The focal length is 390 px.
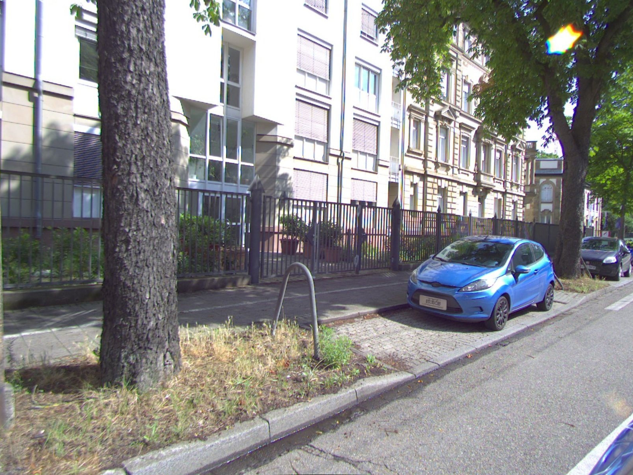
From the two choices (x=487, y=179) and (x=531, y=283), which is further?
(x=487, y=179)

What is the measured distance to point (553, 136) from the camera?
11210 mm

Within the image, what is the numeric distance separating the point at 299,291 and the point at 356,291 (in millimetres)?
1228

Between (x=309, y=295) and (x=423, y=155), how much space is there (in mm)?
18635

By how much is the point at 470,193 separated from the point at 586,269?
1544cm

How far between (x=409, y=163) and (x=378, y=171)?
304cm

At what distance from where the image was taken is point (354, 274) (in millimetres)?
11100

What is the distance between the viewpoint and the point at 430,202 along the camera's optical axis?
80.0 feet

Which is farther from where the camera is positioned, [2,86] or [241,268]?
[241,268]

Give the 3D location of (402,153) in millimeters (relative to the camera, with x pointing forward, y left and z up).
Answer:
(22562, -4954, 4677)

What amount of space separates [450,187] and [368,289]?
19430 mm

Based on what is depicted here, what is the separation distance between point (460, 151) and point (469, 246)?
20.7 metres

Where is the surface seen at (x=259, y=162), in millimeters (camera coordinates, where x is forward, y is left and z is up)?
(16371, 2375, 3025)

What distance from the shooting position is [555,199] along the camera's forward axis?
4360 centimetres

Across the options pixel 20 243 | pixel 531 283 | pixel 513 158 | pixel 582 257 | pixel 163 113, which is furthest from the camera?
pixel 513 158

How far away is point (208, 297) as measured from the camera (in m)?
7.25

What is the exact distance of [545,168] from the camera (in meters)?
43.7

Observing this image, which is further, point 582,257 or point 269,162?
point 269,162

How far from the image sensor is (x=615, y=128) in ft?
60.1

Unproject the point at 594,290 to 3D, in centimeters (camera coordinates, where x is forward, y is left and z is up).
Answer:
(996, -713, -131)

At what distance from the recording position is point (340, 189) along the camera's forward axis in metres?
19.1

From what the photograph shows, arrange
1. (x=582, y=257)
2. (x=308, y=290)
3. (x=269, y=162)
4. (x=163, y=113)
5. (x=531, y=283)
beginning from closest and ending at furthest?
(x=163, y=113), (x=531, y=283), (x=308, y=290), (x=582, y=257), (x=269, y=162)

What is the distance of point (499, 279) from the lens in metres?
6.34
